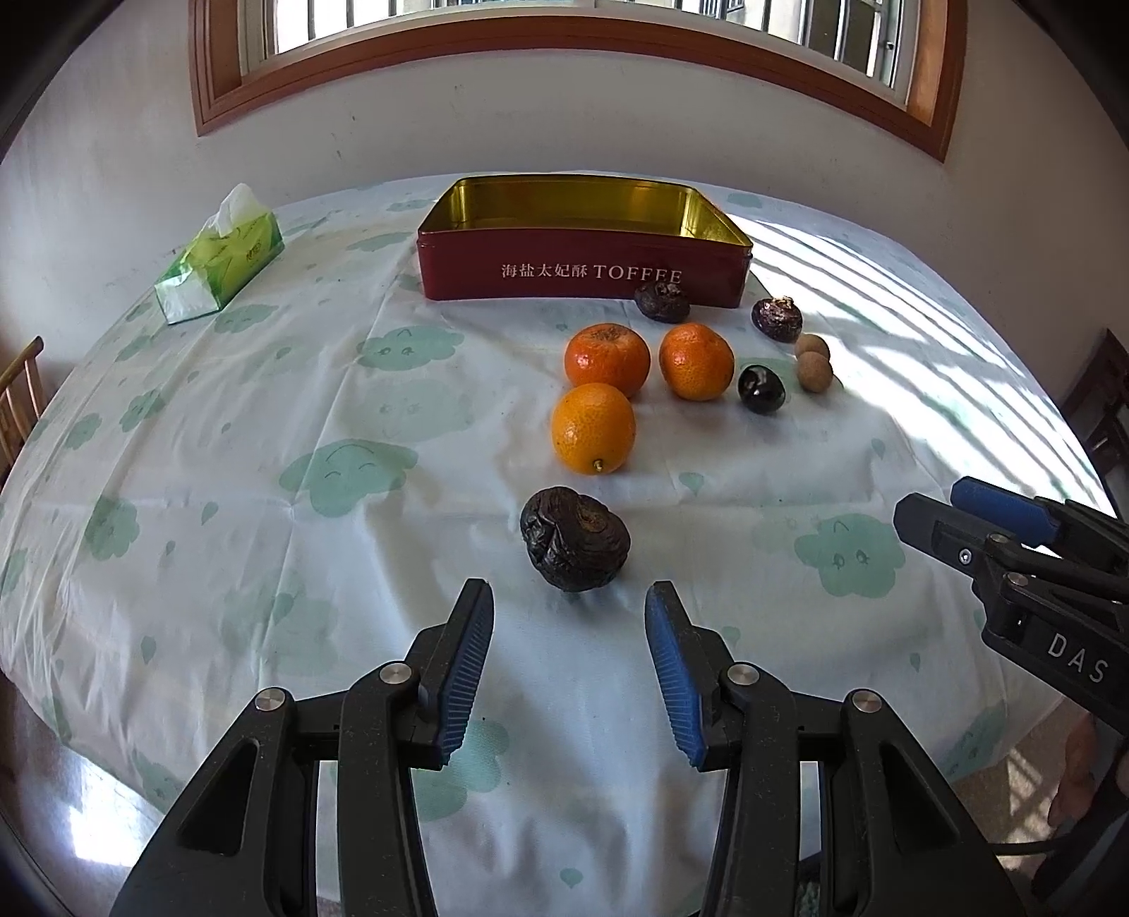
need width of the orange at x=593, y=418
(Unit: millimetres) 33 millimetres
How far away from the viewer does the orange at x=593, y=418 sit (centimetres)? 16.7 centimetres
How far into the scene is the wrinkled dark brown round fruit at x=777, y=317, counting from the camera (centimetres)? 25.3 centimetres
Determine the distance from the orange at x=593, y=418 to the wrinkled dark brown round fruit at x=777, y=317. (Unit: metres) 0.178 metres
